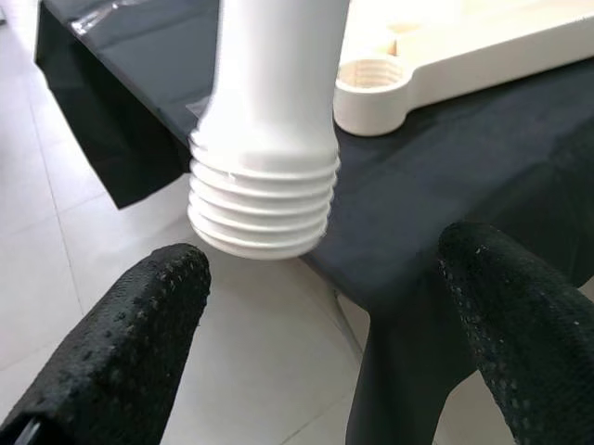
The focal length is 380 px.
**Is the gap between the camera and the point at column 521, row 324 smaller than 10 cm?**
yes

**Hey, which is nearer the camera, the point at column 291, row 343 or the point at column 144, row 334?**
the point at column 144, row 334

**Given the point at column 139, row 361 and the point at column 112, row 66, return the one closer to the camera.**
the point at column 139, row 361

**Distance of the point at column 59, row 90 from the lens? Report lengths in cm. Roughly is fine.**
~74 cm

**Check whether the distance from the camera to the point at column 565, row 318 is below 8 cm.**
yes

